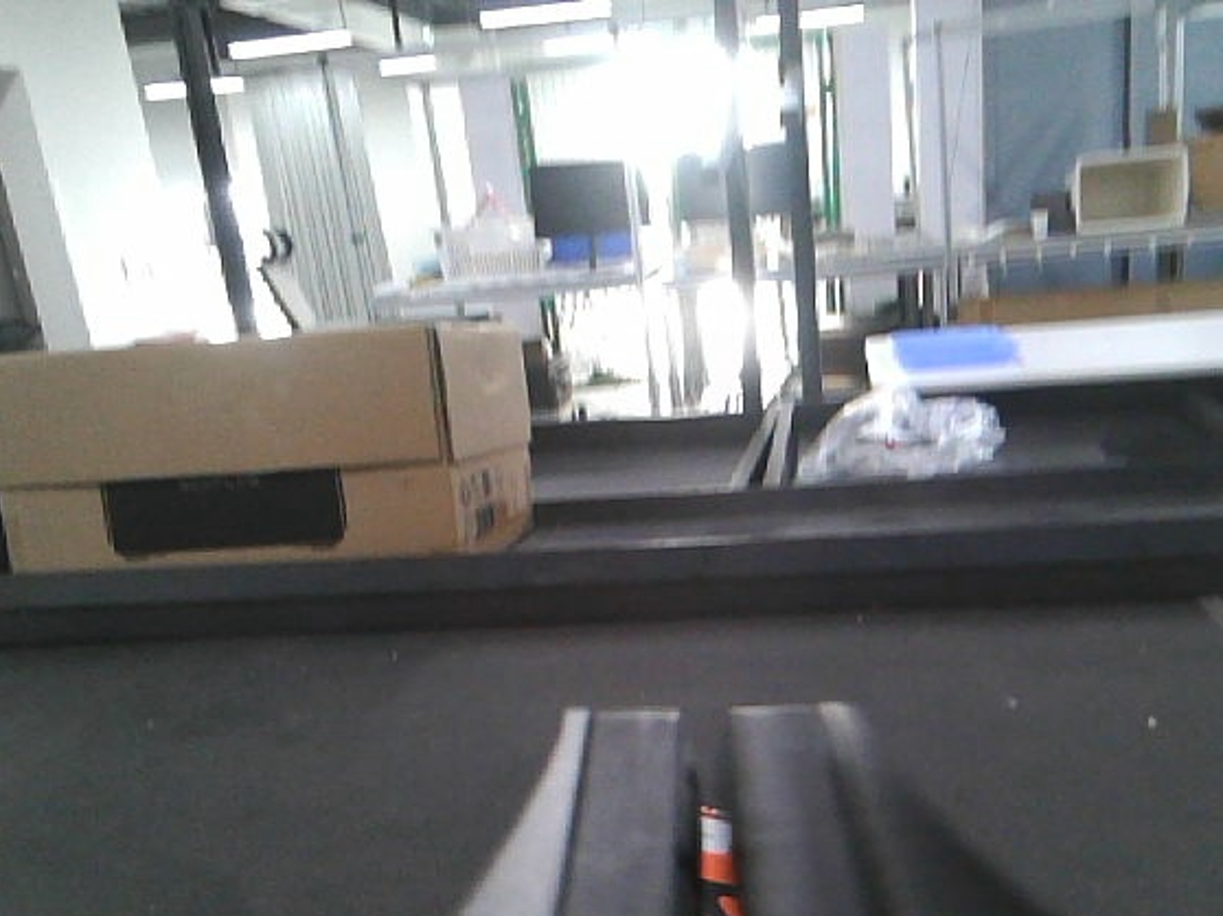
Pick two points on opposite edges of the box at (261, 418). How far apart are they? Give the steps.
True size ≈ 21.2 cm
Edges: (258, 341), (267, 557)
Size in pixels = √((267 − 258)² + (557 − 341)²) = 216 px
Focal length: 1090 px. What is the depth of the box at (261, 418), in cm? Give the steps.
Distance from the camera = focal length × true size ÷ size in pixels = 1090 × 21.2 ÷ 216 = 107.0 cm
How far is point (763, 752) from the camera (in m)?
0.098
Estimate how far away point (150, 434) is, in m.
1.050
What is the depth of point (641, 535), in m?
1.185
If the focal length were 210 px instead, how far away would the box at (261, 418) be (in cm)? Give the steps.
Distance from the camera = focal length × true size ÷ size in pixels = 210 × 21.2 ÷ 216 = 20.6 cm
